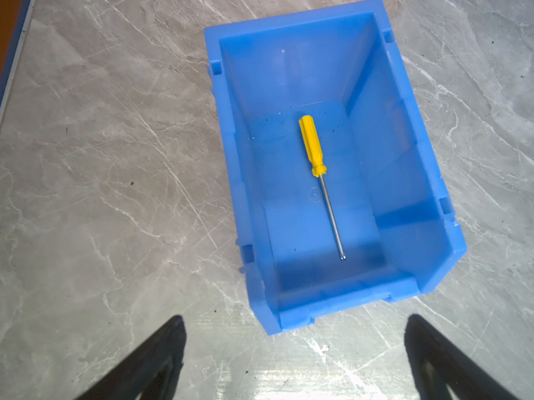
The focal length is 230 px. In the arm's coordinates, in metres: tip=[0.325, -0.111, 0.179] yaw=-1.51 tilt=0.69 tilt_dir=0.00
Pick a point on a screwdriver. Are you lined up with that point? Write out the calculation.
Screwdriver: pixel (310, 137)
Spot straight below the gripper: (289, 283)
Offset right in the picture ≈ 0.024 m
Offset up in the picture ≈ 0.155 m
Picture right, in the arm's axes = (cos(yaw), sin(yaw)) = (cos(-1.51), sin(-1.51)) = (0.061, -0.998)
Picture up, in the arm's axes = (-sin(yaw), cos(yaw)) = (0.998, 0.061)
Move = offset right · picture right + offset up · picture up = 0.024 · (0.061, -0.998) + 0.155 · (0.998, 0.061) = (0.156, -0.014) m
New position = tip + move = (0.325, -0.111) + (0.156, -0.014) = (0.481, -0.125) m
Length of the move = √(0.156² + (-0.014)²) = 0.157 m
Lined up (within 0.02 m)? 0.157 ≥ 0.02, so no
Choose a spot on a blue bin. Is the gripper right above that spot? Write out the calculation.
Blue bin: pixel (317, 62)
Spot straight below the gripper: (289, 283)
Offset right in the picture ≈ 0.026 m
Offset up in the picture ≈ 0.204 m
Picture right, in the arm's axes = (cos(yaw), sin(yaw)) = (cos(-1.51), sin(-1.51)) = (0.061, -0.998)
Picture up, in the arm's axes = (-sin(yaw), cos(yaw)) = (0.998, 0.061)
Move = offset right · picture right + offset up · picture up = 0.026 · (0.061, -0.998) + 0.204 · (0.998, 0.061) = (0.205, -0.014) m
New position = tip + move = (0.325, -0.111) + (0.205, -0.014) = (0.530, -0.125) m
Length of the move = √(0.205² + (-0.014)²) = 0.205 m
Lined up (within 0.02 m)? 0.205 ≥ 0.02, so no
